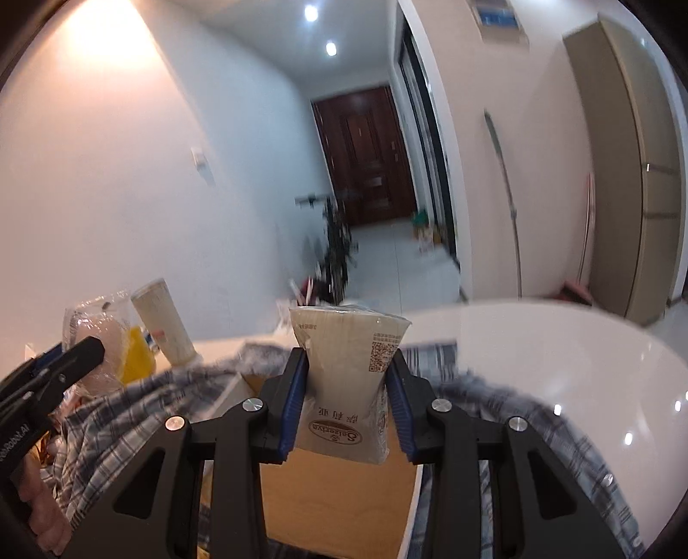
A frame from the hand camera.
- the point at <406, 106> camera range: 258.5 cm
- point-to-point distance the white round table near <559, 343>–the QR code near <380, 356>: 33.0 cm
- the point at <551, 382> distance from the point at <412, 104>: 301.5 cm
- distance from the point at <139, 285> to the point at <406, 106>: 321.5 cm
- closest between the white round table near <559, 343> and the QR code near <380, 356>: The QR code
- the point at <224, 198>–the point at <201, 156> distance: 27.8 cm
